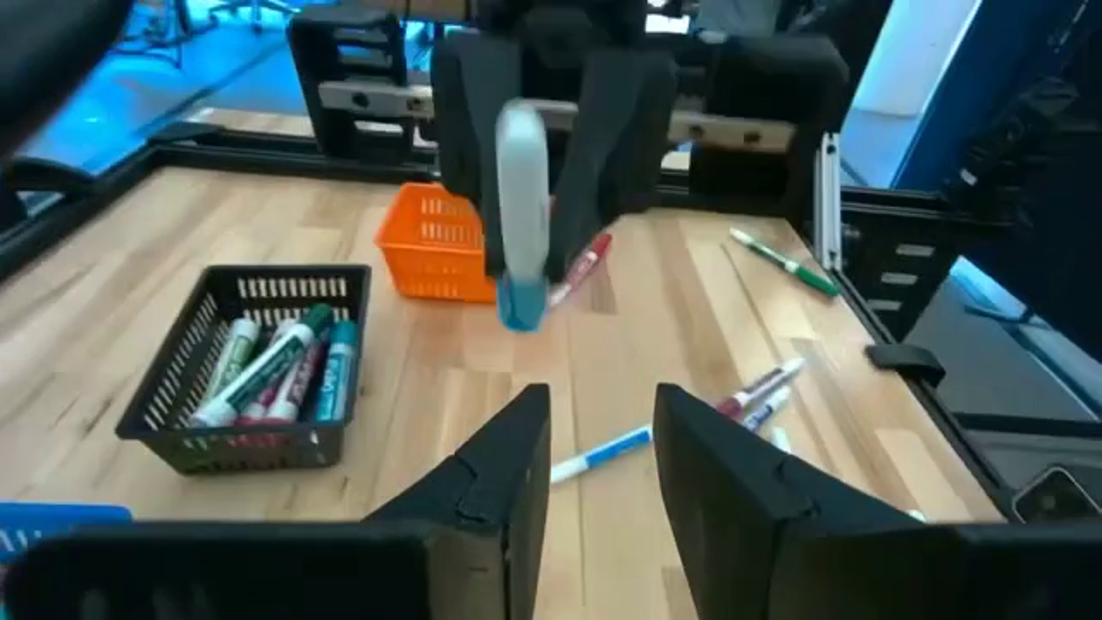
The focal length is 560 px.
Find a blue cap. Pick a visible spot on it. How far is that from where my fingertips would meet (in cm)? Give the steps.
Where the fingertips would meet: at (606, 413), depth ≈ 11.0 cm
Blue cap: at (520, 305), depth ≈ 15.6 cm
Ahead = object depth - fingertip depth = 15.6 - 11.0 = 4.6 cm
Right of the fingertips ≈ -2.0 cm
Down from the fingertips ≈ -2.2 cm
Distance = √(ahead² + right² + down²) = √(4.6² + (-2.0)² + (-2.2)²) = 5.5 cm
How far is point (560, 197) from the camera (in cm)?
15.3
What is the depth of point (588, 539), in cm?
31.1
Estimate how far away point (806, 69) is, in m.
0.177
